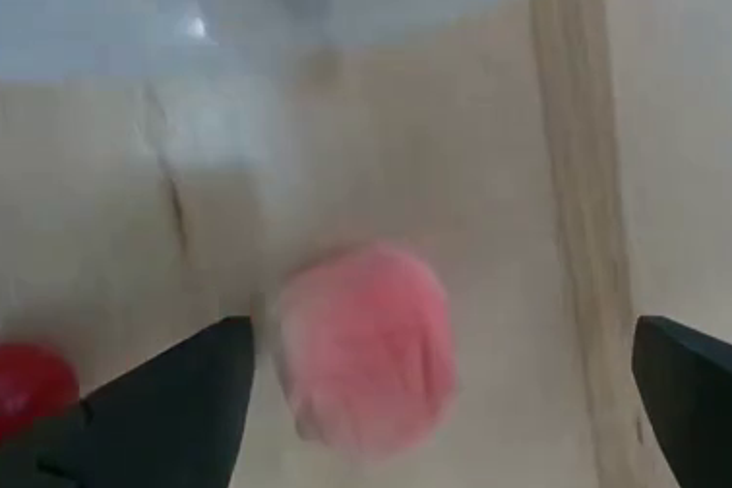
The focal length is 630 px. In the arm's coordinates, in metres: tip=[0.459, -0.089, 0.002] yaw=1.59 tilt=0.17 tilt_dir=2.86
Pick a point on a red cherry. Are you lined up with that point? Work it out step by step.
Red cherry: at (6, 384)
Going straight down, the gripper lands at: (460, 339)
Offset right in the picture: about -0.070 m
Offset up in the picture: about -0.002 m
Picture right, in the arm's axes = (cos(yaw), sin(yaw)) = (cos(1.59), sin(1.59)) = (-0.019, 1.000)
Picture up, in the arm's axes = (-sin(yaw), cos(yaw)) = (-1.000, -0.019)
Move = offset right * picture right + offset up * picture up = -0.070 * (-0.019, 1.000) + (-0.002) * (-1.000, -0.019) = (0.003, -0.070) m
Target = tip + move = (0.459, -0.089) + (0.003, -0.070) = (0.462, -0.159) m
Distance to move = sqrt(0.003^2 + (-0.070)^2) = 0.070 m
Lined up (within 0.02 m)? 0.070 >= 0.02, so no
